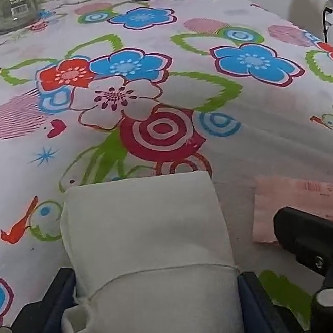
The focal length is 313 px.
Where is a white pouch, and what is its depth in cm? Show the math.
Position in the image: (151, 276)
Edges: (76, 291), (238, 272)
Size in pixels = sqrt((238 - 76)^2 + (291 - 272)^2) = 163 px
Real size ≈ 5.7 cm
Depth = focal length * real size / size in pixels = 313 * 5.7 / 163 = 10.9 cm
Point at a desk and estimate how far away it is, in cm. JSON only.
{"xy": [254, 103], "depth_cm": 20.5}
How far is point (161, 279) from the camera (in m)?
0.10
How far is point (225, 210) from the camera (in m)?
0.15
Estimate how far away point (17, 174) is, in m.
0.18
